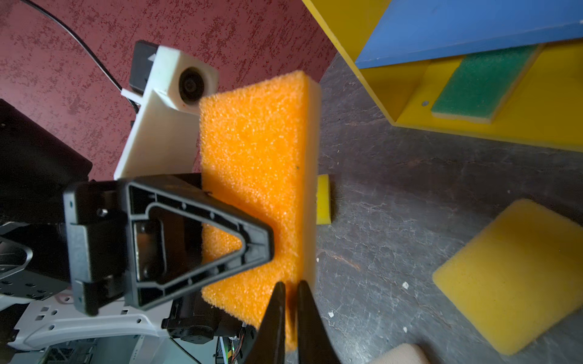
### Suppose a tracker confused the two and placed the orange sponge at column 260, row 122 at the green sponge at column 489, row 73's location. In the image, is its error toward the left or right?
right

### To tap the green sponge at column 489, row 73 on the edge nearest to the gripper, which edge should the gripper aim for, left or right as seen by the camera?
left

